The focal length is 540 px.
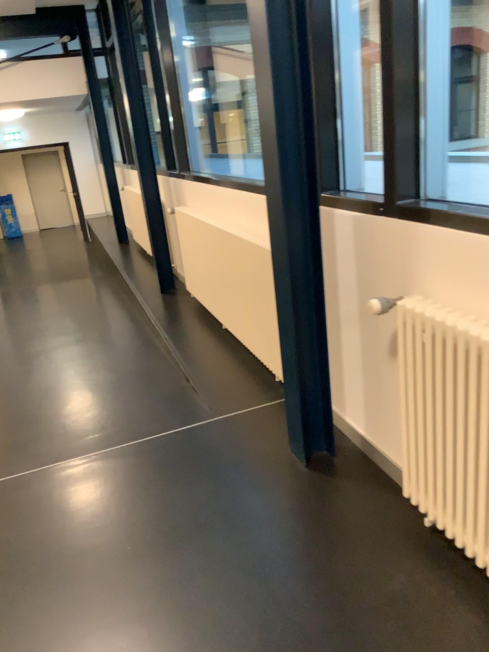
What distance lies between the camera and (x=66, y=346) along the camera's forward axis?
14.7 ft

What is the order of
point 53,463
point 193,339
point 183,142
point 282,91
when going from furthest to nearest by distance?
point 183,142
point 193,339
point 53,463
point 282,91

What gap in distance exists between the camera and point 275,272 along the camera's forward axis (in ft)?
7.04

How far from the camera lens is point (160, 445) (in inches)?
104

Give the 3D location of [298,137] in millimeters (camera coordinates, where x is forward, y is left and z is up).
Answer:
(1971, -200, 664)

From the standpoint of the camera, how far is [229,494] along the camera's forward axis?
222cm

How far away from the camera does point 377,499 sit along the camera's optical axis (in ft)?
6.84

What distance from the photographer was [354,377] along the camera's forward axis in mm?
2373

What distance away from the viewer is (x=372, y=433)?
2.31 meters

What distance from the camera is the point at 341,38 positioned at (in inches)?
85.0

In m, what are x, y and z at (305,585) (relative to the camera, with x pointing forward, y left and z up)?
(1.74, -0.20, -0.86)

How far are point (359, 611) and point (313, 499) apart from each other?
542mm

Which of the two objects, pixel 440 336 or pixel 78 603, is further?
pixel 78 603

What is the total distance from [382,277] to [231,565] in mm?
1148

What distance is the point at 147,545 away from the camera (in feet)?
6.54

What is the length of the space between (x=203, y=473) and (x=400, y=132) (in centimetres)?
159

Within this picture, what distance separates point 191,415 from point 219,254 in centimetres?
118

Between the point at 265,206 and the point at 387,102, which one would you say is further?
the point at 265,206

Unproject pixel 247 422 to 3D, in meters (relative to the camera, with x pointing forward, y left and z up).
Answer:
(2.76, -0.02, -0.53)

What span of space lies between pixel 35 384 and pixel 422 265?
2871mm

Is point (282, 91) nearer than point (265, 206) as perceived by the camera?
Yes

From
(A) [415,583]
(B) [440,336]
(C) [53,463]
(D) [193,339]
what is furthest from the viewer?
(D) [193,339]

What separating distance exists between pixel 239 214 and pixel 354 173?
1.10m
